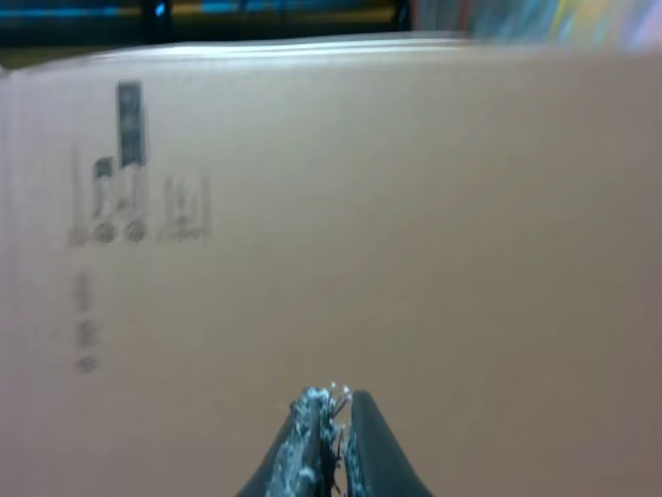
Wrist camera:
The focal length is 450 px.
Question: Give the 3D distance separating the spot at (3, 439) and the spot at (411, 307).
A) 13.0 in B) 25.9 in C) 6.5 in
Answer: A

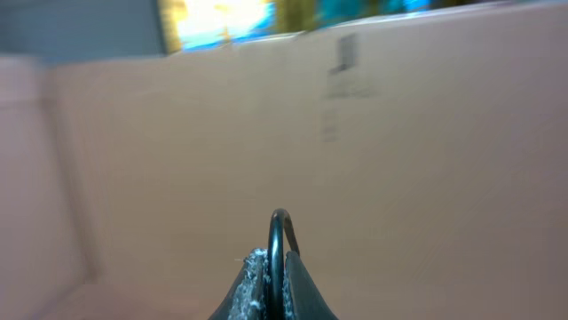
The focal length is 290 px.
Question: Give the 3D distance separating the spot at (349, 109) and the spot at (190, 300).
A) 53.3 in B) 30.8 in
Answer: B

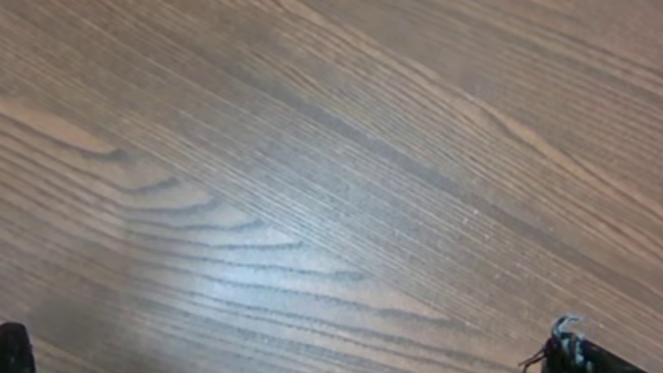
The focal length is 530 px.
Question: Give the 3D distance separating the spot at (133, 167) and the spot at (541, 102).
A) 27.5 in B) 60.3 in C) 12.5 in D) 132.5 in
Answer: C

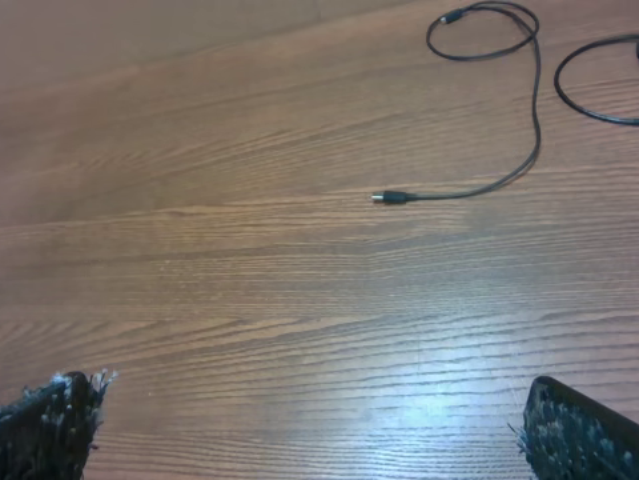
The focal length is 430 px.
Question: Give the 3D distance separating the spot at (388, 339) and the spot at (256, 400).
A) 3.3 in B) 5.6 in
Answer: B

